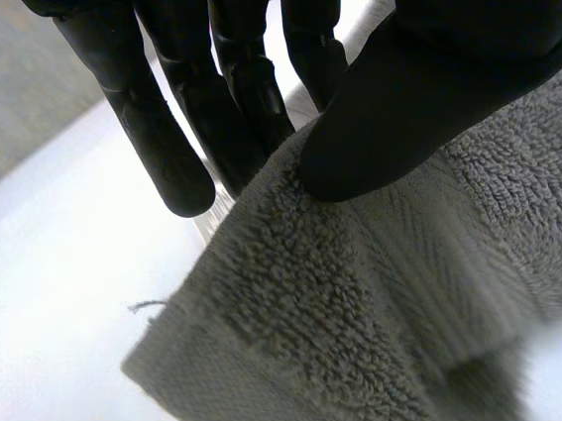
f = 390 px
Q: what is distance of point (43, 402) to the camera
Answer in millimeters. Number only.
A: 276
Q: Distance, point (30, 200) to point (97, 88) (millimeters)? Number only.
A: 215
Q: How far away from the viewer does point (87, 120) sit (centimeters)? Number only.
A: 60.3
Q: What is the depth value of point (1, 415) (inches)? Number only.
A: 11.3
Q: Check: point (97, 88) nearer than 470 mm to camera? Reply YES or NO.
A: NO
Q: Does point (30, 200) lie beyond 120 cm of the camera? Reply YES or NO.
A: NO
